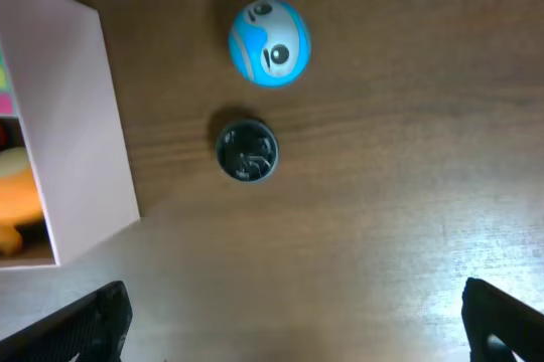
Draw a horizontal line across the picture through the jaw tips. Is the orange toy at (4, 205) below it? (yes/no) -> no
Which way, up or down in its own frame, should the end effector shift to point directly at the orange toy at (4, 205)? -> down
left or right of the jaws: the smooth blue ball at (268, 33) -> left
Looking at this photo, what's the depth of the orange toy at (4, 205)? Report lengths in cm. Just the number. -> 24.2
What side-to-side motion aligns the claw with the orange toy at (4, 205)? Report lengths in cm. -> 21.2 left
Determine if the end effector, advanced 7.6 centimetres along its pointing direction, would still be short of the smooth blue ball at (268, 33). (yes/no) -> yes
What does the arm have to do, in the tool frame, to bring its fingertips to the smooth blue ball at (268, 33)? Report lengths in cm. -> 1.3 left, 7.0 up, 16.2 forward
